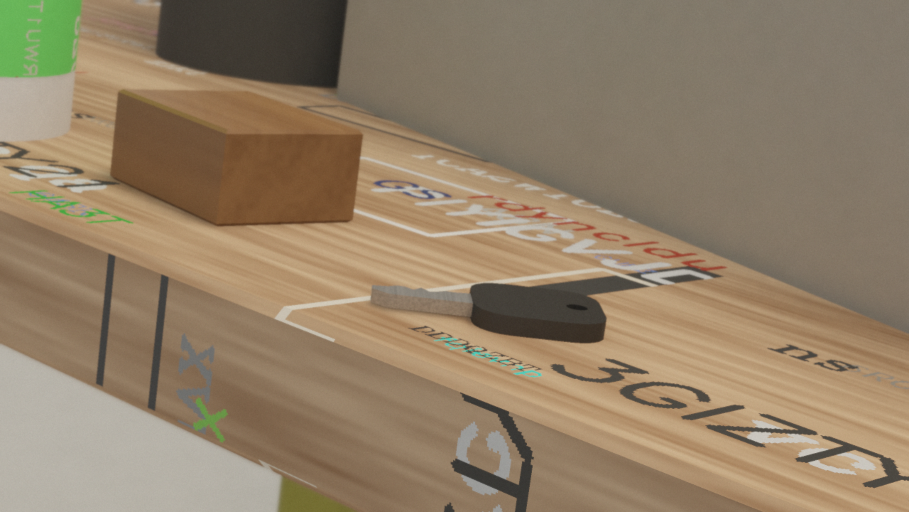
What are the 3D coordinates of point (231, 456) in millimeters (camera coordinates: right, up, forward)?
(-312, -280, 2836)

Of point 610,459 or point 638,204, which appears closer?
point 610,459

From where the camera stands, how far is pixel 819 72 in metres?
0.421

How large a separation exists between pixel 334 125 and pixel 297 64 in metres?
0.186

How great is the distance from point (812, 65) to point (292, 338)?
0.444 feet

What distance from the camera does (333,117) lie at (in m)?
0.565

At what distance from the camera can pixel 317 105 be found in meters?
0.582

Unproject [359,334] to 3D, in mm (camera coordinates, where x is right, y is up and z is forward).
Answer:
(-16, -13, 345)

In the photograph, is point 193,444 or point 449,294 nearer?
point 449,294

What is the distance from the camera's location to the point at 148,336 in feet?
1.247

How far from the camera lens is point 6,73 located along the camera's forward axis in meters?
0.465

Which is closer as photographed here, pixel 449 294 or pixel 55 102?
pixel 449 294

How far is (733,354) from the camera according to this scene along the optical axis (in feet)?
1.200

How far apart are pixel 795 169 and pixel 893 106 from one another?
0.031 m

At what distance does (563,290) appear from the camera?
0.397 metres

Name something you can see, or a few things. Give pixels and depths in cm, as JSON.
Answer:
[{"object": "key", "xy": [508, 309], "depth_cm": 36.1}]

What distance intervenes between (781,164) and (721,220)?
23 millimetres

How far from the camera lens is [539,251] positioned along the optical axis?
42.9cm
